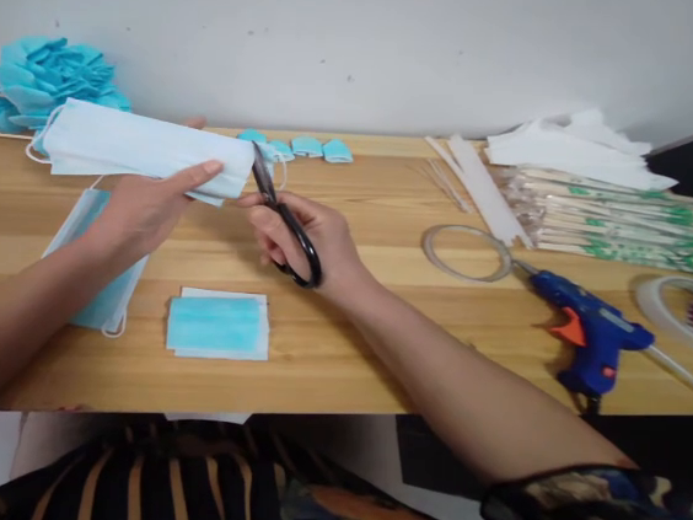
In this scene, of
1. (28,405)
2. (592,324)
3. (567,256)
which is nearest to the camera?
(28,405)

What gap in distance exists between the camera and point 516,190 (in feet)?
1.71

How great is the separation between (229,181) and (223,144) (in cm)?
3.8

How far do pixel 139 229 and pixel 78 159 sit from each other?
0.305 feet

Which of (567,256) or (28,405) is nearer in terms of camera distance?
(28,405)

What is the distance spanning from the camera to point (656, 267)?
0.54 meters

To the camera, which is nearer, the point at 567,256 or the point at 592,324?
the point at 592,324

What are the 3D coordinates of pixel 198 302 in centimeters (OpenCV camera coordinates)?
(-12.2, 5.1, 31.9)

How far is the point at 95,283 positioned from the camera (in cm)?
24.7

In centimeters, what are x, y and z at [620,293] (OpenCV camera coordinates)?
(24.9, 3.6, 50.8)

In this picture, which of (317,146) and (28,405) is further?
(317,146)

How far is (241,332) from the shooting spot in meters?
0.32

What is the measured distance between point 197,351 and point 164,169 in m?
0.19

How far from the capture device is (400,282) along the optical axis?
41.0 centimetres

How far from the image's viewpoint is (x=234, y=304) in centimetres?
33.0

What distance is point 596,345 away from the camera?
0.44 meters

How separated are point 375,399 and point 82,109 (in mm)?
378

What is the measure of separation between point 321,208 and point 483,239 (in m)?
0.23

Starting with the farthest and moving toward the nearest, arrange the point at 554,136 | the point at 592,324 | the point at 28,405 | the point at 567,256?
1. the point at 554,136
2. the point at 567,256
3. the point at 592,324
4. the point at 28,405

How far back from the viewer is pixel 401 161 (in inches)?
19.96

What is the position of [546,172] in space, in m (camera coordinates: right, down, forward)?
(0.218, -0.138, 0.540)

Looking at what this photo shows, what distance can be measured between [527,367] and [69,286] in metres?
0.38

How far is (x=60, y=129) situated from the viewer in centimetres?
23.0
